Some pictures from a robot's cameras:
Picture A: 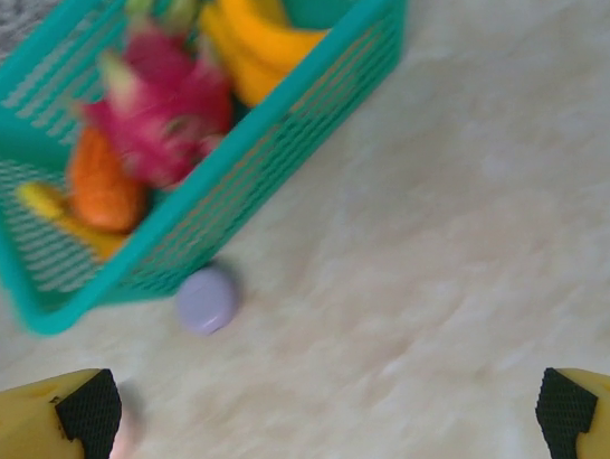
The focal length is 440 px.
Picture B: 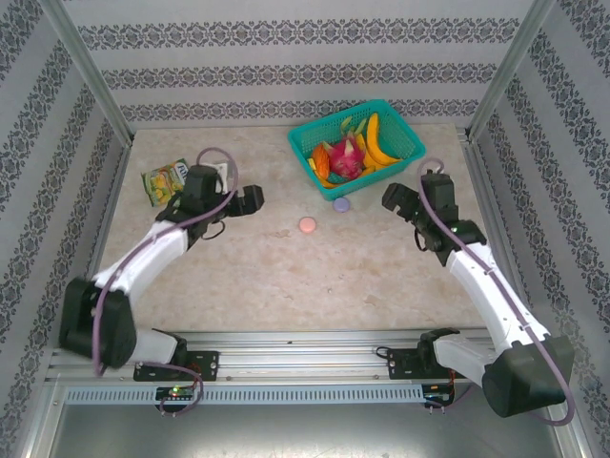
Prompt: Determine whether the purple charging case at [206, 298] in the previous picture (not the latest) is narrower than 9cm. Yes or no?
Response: Yes

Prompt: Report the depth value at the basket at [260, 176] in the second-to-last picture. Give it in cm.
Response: 31.1cm

